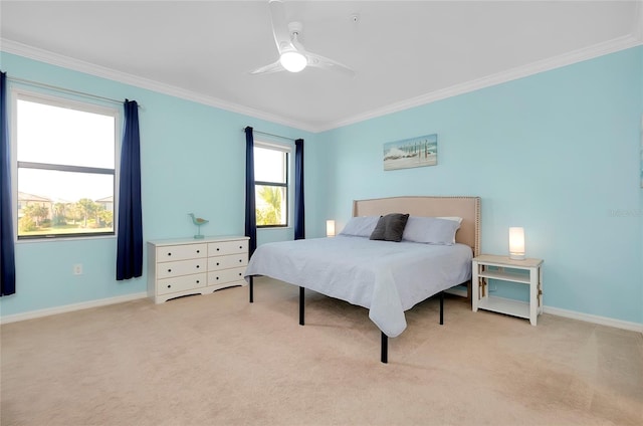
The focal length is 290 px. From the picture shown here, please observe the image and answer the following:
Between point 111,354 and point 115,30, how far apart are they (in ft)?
8.98

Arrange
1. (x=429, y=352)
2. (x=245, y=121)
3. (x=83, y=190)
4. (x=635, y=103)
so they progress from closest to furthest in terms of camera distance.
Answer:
(x=429, y=352) → (x=635, y=103) → (x=83, y=190) → (x=245, y=121)

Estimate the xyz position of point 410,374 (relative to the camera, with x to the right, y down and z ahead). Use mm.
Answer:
(592, 1073, 1935)

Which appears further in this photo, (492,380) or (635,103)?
(635,103)

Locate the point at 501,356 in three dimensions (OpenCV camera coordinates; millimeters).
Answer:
(1343, 1067, 2166)

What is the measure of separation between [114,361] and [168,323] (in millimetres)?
717

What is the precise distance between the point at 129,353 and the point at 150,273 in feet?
4.89

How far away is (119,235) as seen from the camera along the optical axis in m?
3.34

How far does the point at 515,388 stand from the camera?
1.78 m

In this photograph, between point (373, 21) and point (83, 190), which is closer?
point (373, 21)

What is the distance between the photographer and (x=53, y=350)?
2252 millimetres

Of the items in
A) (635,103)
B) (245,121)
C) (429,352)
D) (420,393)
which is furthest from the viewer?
(245,121)

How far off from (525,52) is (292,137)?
139 inches

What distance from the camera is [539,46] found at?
2.80 metres

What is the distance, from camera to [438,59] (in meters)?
3.05

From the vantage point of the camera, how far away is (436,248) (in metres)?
3.03

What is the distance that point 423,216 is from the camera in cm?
397

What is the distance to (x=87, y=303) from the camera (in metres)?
3.21

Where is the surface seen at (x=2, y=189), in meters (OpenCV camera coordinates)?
(-2.95, -0.22, 2.69)

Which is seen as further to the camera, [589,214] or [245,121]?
[245,121]

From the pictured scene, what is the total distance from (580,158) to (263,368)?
3524 millimetres

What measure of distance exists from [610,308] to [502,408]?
2091mm

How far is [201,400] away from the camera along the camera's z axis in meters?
1.67
